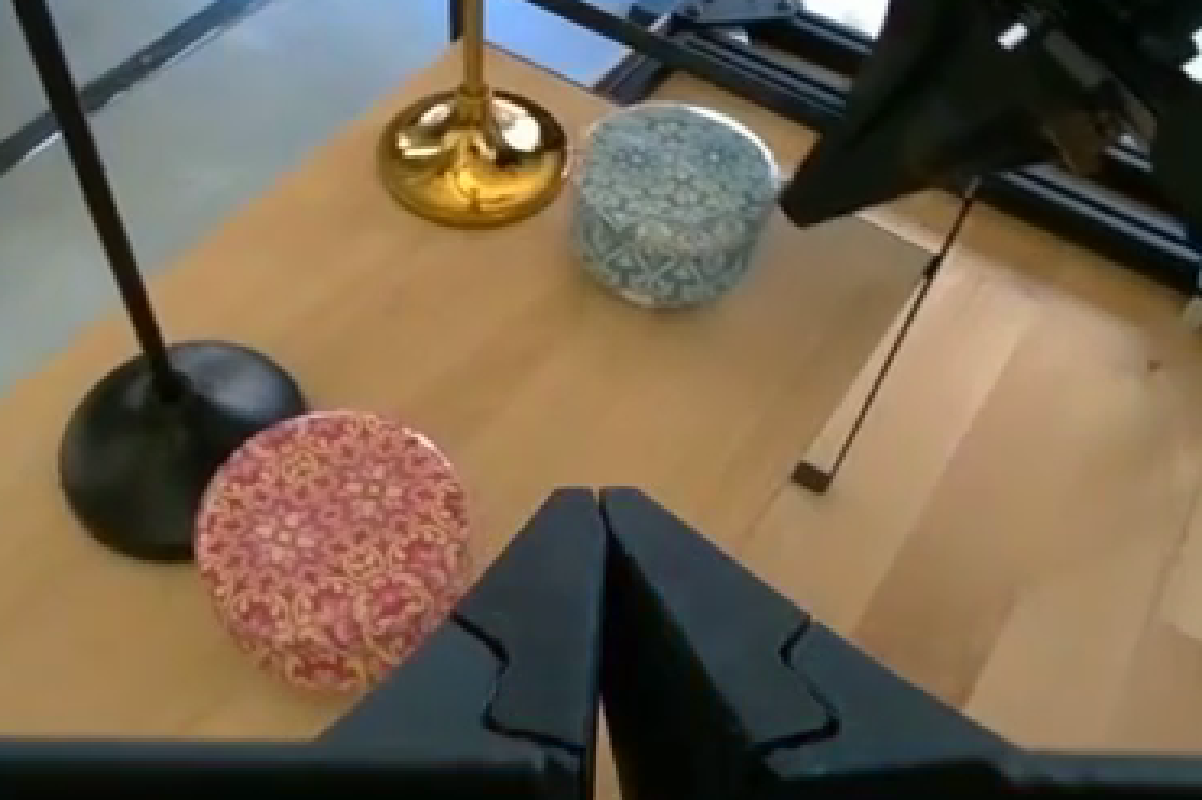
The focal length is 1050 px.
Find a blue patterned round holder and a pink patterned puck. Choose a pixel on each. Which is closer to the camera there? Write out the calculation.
Blue patterned round holder: pixel (672, 173), depth ≈ 31.1 cm
Pink patterned puck: pixel (335, 506), depth ≈ 23.7 cm
Depths: 23.7 < 31.1
Closer: pink patterned puck
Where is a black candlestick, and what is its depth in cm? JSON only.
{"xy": [199, 393], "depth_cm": 27.5}
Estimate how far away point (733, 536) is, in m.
0.276
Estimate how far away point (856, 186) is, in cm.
29.1
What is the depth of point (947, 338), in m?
0.508
